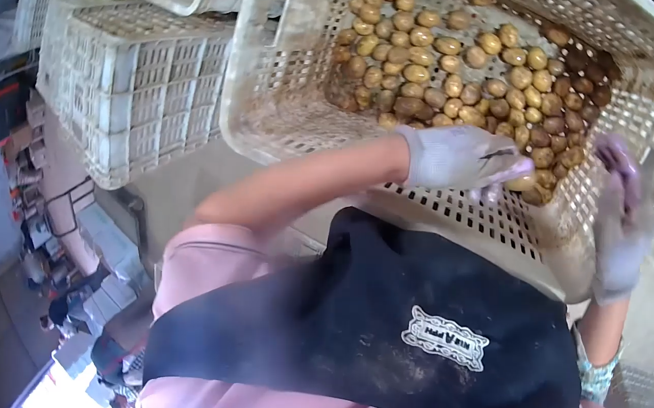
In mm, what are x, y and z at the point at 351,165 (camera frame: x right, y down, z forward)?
(21, -35, 279)

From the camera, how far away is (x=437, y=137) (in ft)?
0.855

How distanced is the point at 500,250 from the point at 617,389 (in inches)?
77.92

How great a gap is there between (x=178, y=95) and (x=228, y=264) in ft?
1.609

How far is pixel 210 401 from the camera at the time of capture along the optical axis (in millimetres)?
148

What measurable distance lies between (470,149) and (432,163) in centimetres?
3.9

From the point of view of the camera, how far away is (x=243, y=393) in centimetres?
15.4

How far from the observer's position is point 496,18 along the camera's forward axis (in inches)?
16.16

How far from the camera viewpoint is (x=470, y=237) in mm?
330

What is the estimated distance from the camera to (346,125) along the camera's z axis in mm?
538

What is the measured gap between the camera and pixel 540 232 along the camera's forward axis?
394mm

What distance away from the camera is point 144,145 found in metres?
0.561

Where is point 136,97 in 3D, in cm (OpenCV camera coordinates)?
(-35.8, -19.6, 47.7)

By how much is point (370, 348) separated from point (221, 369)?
9.5cm

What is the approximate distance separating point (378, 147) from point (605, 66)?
43.4 centimetres

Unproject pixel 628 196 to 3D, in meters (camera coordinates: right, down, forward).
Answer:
(0.256, -0.012, 0.176)

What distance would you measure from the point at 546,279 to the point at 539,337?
13.4 centimetres

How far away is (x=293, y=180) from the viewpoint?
296 mm
